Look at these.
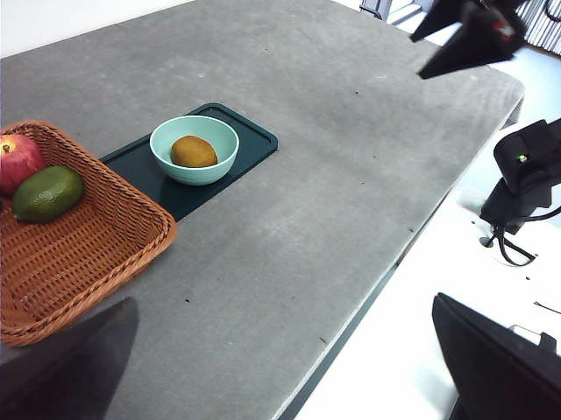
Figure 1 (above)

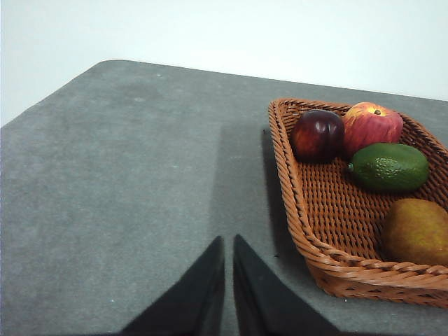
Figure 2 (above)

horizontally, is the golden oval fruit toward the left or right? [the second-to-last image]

Left.

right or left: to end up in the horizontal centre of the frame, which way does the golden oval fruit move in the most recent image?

Left.

